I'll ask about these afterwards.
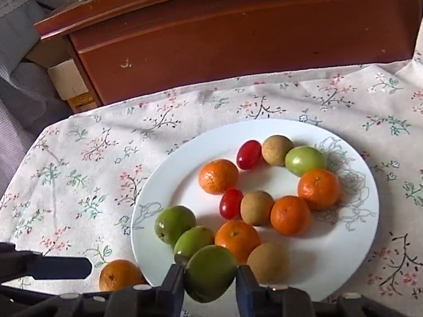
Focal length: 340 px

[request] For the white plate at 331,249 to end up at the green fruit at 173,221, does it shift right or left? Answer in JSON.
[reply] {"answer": "left"}
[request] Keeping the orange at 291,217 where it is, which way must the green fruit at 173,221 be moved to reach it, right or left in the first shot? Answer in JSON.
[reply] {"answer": "right"}
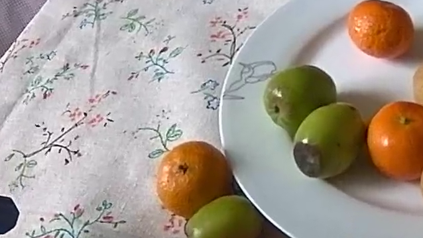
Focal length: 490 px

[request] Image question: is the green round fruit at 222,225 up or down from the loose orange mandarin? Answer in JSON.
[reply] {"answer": "down"}
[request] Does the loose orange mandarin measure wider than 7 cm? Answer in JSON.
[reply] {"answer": false}
